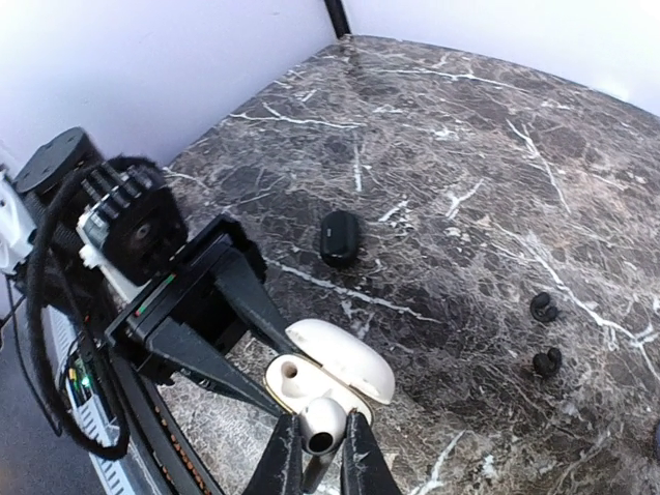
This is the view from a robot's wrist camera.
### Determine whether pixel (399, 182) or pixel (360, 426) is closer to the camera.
pixel (360, 426)

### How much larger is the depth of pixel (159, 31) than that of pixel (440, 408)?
247 millimeters

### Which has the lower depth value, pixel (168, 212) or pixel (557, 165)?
pixel (168, 212)

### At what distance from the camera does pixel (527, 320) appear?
271 millimeters

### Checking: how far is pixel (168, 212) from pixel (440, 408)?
242 millimeters

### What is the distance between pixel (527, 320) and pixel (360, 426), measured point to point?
250 millimeters

